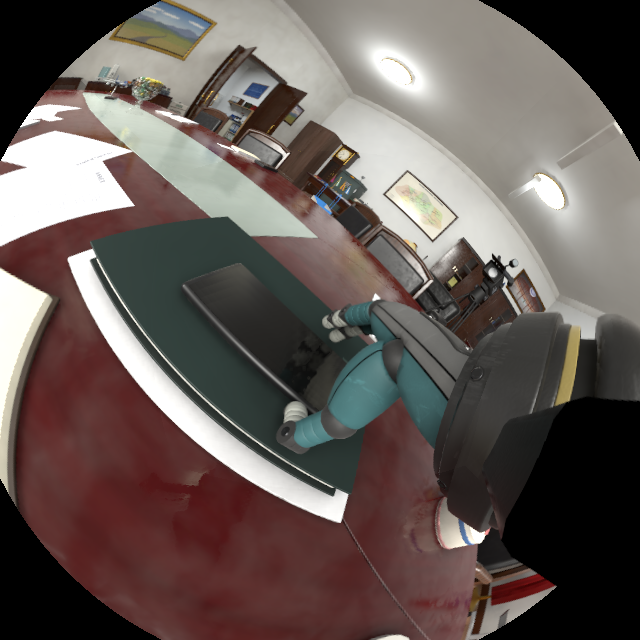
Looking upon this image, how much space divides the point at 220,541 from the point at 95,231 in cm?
26.1

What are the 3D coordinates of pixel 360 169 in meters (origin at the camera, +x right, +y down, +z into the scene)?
(1.046, -3.886, 4.547)

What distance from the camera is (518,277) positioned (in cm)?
358.4

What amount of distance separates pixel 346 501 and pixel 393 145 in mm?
6252

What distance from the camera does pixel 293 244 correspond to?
1.251 feet

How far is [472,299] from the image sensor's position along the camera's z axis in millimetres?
1650

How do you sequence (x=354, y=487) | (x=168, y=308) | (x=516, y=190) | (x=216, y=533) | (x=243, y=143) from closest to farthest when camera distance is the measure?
(x=216, y=533) < (x=168, y=308) < (x=354, y=487) < (x=243, y=143) < (x=516, y=190)

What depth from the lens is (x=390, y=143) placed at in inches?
156.70

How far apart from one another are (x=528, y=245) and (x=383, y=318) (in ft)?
20.196

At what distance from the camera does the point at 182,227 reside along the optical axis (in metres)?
0.167

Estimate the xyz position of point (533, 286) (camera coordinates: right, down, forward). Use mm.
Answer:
(5297, -831, 3408)

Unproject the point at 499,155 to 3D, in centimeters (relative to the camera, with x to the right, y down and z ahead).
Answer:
(315.0, -288.7, 200.6)

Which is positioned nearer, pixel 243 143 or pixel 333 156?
pixel 243 143

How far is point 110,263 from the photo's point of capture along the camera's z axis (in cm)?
9.3

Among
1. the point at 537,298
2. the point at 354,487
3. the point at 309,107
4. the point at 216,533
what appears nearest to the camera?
the point at 216,533

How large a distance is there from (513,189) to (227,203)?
5.066 meters

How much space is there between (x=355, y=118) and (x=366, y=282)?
655.7 centimetres

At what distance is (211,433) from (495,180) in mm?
5506

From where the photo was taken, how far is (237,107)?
518.4cm

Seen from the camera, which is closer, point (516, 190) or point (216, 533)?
point (216, 533)

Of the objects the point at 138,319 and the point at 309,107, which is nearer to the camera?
the point at 138,319

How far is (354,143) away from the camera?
434.2cm

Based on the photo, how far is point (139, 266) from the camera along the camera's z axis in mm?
111
